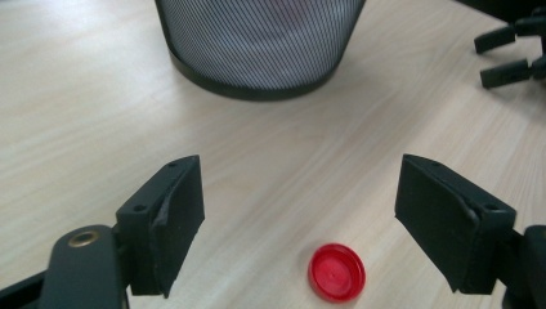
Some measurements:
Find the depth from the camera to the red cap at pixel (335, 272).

Approximately 172 mm

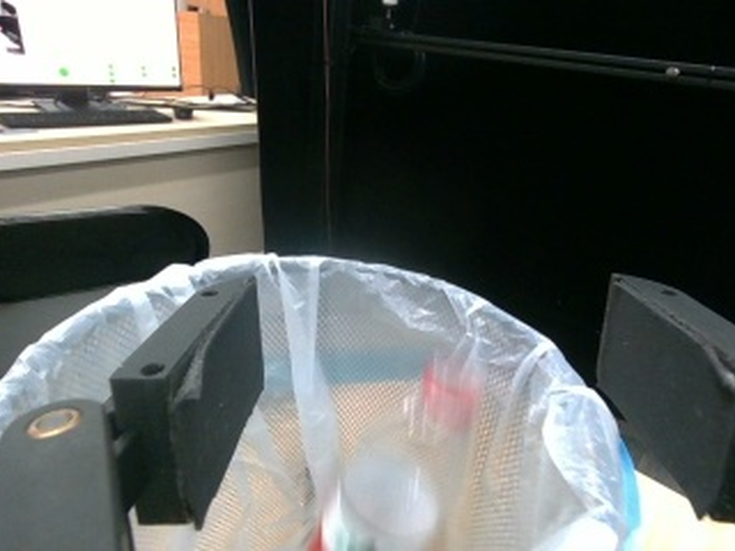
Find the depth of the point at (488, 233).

Approximately 1389 mm

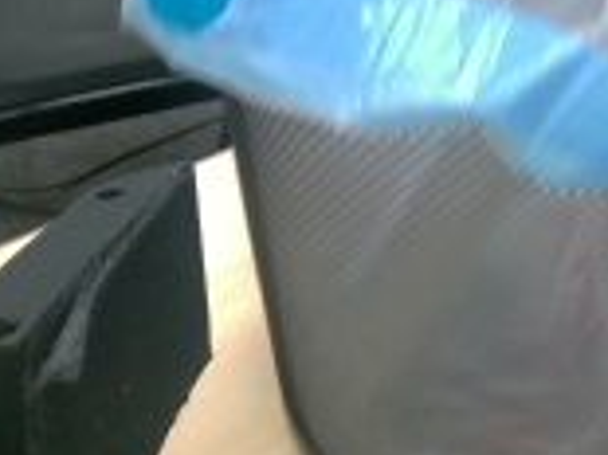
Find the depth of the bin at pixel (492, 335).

Approximately 261 mm

